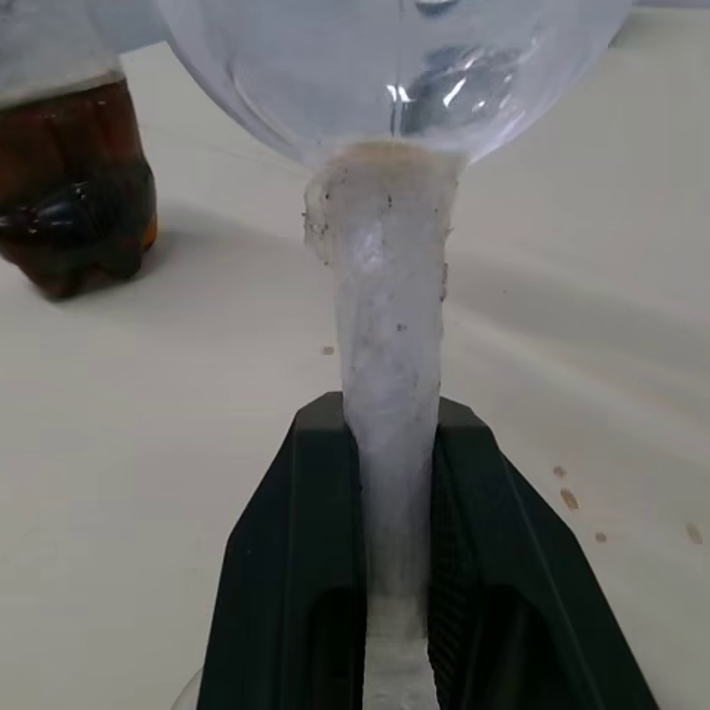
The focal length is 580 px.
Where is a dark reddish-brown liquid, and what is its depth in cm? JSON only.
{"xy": [52, 178], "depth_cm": 21.1}
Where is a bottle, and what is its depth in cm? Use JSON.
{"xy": [14, 85], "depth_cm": 19.4}
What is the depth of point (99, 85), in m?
0.21
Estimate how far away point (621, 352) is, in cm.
18.2
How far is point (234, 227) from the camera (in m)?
0.28
